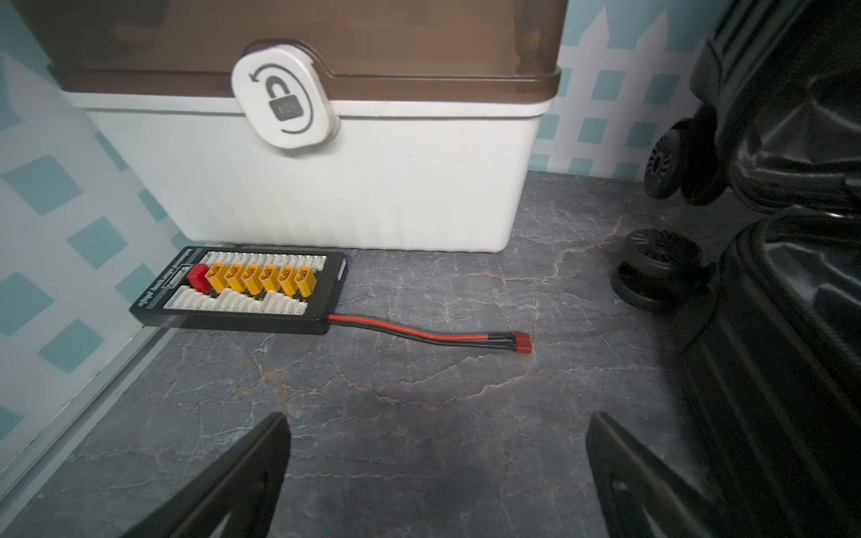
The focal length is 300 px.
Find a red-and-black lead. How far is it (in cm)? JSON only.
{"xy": [432, 337], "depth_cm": 21.6}
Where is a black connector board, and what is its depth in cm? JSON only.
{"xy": [241, 288], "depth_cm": 23.2}
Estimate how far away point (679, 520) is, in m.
0.059
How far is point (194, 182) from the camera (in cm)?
23.4
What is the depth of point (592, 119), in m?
0.388
